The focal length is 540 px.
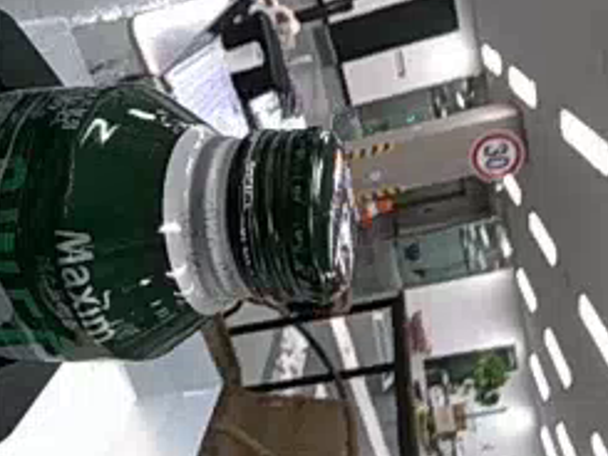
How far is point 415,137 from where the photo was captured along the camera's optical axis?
23.641ft

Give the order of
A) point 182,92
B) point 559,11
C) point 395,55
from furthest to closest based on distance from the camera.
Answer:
1. point 395,55
2. point 559,11
3. point 182,92

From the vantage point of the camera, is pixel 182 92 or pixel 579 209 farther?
pixel 579 209

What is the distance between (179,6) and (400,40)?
24.818 ft

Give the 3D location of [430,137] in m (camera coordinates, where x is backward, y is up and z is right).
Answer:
(-7.165, 1.211, 1.686)

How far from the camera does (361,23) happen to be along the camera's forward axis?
8.11 metres

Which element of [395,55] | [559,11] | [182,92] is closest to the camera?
[182,92]

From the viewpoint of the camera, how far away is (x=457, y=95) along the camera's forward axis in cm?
835.9

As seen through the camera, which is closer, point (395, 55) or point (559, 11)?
point (559, 11)

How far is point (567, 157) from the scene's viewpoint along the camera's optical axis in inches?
207.82

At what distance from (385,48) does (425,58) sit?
0.62 metres

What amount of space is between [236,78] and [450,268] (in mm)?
7482

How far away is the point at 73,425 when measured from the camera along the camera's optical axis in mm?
404

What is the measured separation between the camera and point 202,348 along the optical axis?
0.48m

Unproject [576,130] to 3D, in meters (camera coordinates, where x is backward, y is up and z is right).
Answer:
(-4.832, 0.888, 2.467)

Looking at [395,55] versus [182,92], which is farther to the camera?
[395,55]

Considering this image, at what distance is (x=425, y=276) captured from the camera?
841.9cm

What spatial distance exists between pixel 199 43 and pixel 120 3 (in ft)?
5.56

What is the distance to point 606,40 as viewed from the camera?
393.1cm

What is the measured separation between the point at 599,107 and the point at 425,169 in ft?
10.02

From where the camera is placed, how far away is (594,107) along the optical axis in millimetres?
4396

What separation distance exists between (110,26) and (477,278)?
702.4 centimetres

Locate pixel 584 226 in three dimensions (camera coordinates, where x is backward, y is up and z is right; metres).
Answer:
(-5.172, 0.012, 2.709)
